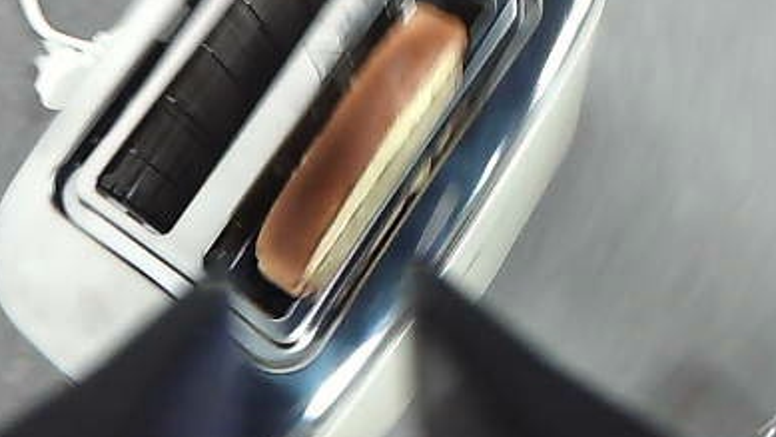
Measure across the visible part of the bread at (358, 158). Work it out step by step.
Physical span ≈ 10.7 cm
Opposite edges: (276, 285), (452, 14)
Span in the image = √((452 − 276)² + (285 − 14)²) = 323 px
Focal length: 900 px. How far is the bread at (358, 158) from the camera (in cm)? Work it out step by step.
Distance from the camera = focal length × physical span / span in the image = 900 × 10.7 / 323 = 29.8 cm
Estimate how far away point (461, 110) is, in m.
0.317
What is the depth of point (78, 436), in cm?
8.2
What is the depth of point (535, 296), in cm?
46.9
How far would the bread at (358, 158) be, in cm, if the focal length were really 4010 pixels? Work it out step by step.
Distance from the camera = focal length × physical span / span in the image = 4010 × 10.7 / 323 = 132.8 cm
